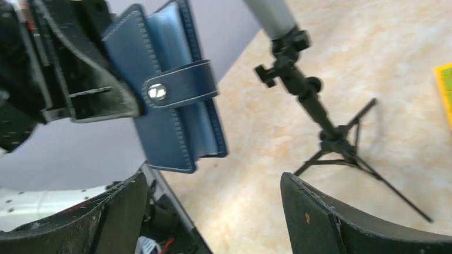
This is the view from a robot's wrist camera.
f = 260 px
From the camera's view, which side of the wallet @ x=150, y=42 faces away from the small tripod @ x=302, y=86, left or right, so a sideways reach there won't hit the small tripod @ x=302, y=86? Left.
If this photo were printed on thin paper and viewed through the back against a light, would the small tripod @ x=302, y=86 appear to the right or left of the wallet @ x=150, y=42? Left.
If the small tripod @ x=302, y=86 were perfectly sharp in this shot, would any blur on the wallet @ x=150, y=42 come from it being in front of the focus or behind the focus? In front of the focus.
